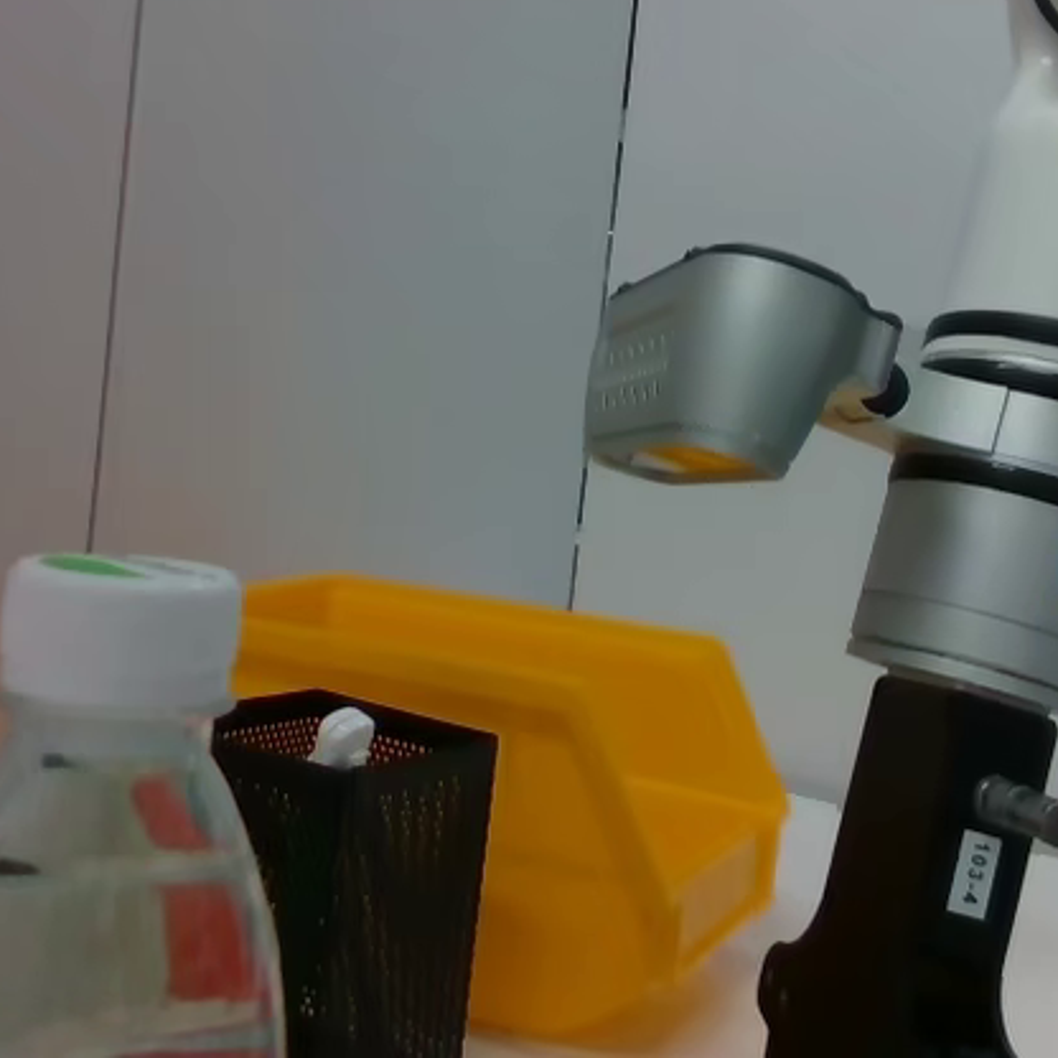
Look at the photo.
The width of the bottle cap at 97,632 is 2.2 cm.
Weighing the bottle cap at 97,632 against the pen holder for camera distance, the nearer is the bottle cap.
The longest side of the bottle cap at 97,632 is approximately 3.2 cm.
